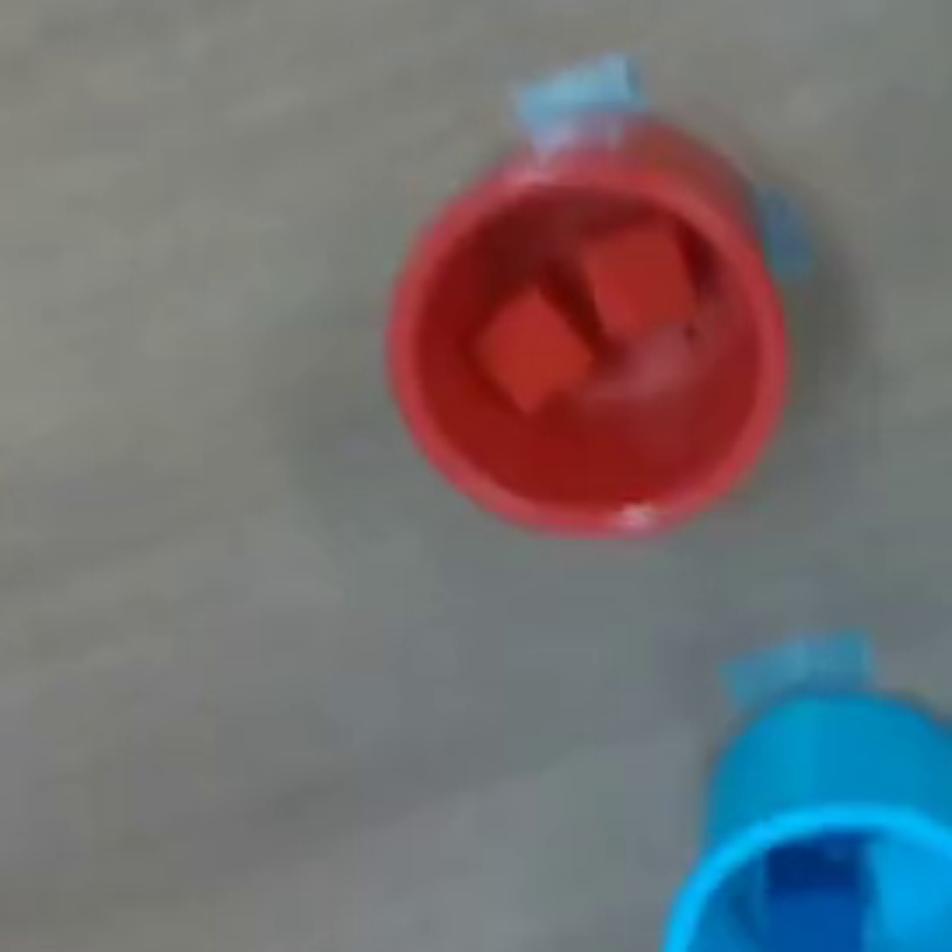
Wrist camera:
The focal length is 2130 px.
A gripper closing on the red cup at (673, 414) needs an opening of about 0.09 metres.
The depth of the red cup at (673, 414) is 0.57 metres.
